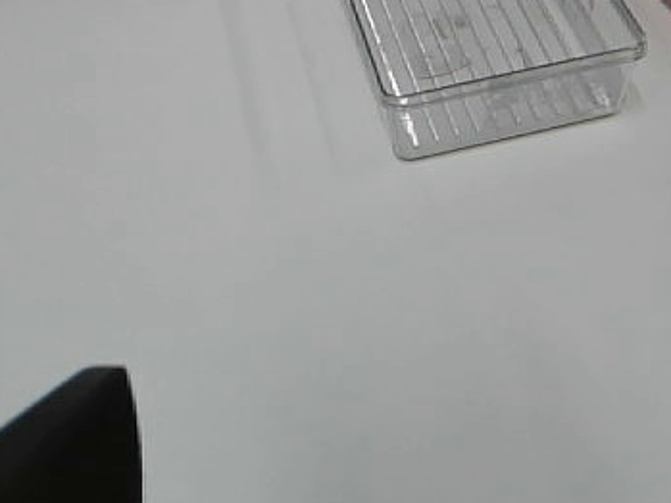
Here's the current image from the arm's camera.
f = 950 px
Pixel (229, 248) or pixel (606, 463): which one is nearer the camera?
pixel (606, 463)
How far off is pixel (258, 135) from pixel (348, 292)? Report lengths in centimetres.
11
I'd like the distance from the camera to pixel (322, 215). Report lengths in centimetres.
45
How far is pixel (258, 135) from me, looking through this camera? Report lengths in centimetres.
49
depth of pixel (327, 162)
Report lengths in centimetres.
47
Estimate depth: pixel (154, 373). Report lengths in centimetres.
41
